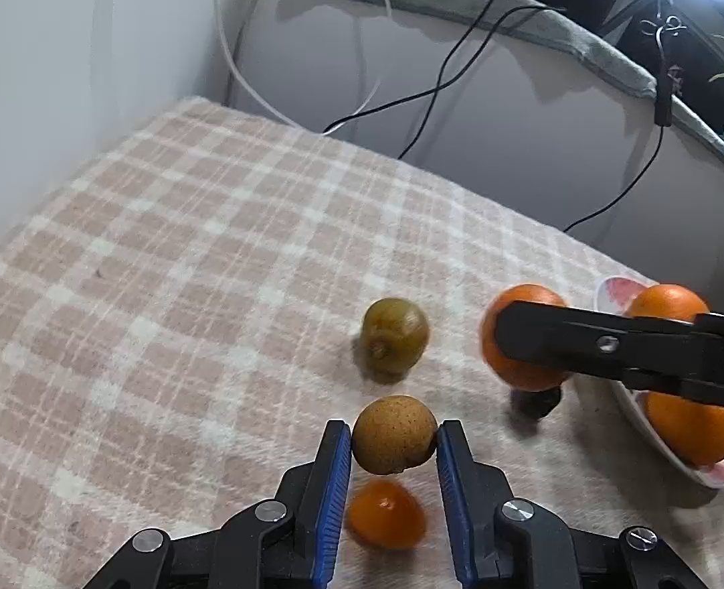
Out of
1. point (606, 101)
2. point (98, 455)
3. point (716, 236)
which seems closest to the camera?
point (98, 455)

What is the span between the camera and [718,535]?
16.0 centimetres

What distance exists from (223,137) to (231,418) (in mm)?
230

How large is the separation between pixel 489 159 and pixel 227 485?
0.472 metres

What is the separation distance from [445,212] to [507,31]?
9.98 inches

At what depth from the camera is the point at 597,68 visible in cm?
36.5

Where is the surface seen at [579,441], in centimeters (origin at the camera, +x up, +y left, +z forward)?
(-7.9, -11.8, 19.2)

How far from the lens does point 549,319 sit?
0.362 ft

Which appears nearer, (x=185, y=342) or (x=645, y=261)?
(x=185, y=342)

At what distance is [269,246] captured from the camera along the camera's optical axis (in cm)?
22.3

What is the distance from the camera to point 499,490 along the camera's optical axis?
8.2 cm

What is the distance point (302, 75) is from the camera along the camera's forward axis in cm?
43.8

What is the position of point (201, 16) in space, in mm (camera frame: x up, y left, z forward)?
(262, 155, 302)

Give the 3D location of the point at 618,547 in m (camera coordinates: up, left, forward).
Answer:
(-0.050, -0.051, 0.059)

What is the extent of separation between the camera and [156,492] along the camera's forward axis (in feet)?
0.388

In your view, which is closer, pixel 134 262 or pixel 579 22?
pixel 134 262

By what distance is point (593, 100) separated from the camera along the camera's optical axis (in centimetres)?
40.0

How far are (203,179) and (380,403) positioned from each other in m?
0.197

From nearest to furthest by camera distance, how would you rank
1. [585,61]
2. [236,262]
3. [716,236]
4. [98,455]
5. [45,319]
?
1. [98,455]
2. [45,319]
3. [236,262]
4. [585,61]
5. [716,236]

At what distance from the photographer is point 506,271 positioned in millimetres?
282

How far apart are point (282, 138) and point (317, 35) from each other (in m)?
0.192

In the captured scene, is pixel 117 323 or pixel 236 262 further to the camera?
pixel 236 262

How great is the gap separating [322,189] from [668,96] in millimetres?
427
